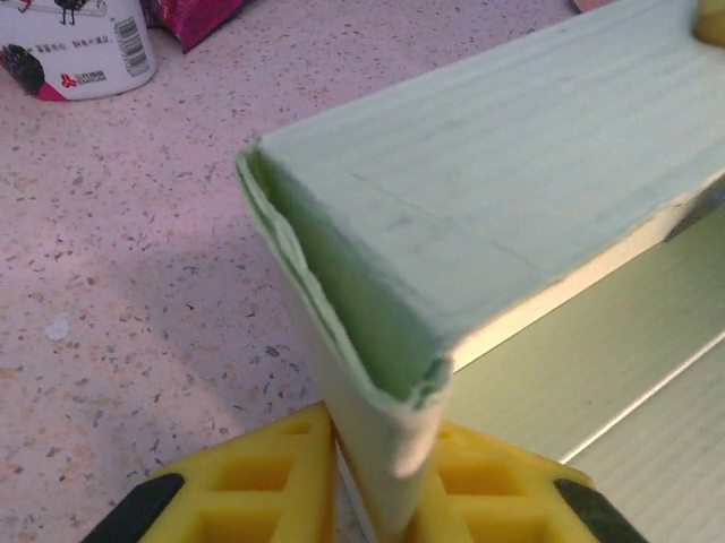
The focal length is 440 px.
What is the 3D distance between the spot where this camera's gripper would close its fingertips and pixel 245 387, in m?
0.058

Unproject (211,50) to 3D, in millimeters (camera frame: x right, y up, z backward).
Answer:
(-83, 122, -241)

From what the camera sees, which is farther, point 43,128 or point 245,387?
point 43,128

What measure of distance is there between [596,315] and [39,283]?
0.193m

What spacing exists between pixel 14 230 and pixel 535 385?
0.197 metres

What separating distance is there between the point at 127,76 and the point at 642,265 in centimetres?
23.8

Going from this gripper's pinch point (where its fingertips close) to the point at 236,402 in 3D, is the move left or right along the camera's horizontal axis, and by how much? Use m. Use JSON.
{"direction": "left", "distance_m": 0.040}

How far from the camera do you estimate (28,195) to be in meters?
0.179

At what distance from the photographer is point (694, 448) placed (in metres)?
0.121

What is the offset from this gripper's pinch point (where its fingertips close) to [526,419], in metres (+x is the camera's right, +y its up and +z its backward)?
(0.045, -0.008, -0.031)

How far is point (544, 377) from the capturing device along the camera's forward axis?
13.1 centimetres

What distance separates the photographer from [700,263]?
6.16 inches

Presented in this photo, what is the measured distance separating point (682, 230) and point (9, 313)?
24.4cm

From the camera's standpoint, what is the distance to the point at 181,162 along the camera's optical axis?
0.630ft

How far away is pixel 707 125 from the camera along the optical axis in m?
0.060

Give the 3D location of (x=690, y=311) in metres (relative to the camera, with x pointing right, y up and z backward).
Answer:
(0.109, -0.014, -0.145)

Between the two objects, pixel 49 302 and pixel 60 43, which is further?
pixel 60 43

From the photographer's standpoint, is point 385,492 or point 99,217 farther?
point 99,217

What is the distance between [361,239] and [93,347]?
0.436 feet

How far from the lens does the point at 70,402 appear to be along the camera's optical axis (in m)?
0.133

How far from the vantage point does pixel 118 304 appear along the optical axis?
152mm

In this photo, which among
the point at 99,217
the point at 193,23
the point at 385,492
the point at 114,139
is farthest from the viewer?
the point at 193,23

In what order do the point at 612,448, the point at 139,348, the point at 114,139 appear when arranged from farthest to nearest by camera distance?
the point at 114,139 > the point at 139,348 > the point at 612,448

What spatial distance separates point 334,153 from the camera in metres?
0.058

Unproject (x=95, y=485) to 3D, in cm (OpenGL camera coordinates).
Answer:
(-7.4, -6.0, -12.1)

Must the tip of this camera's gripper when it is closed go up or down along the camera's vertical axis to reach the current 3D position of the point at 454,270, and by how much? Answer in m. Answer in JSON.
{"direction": "up", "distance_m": 0.034}

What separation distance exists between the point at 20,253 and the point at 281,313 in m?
0.103
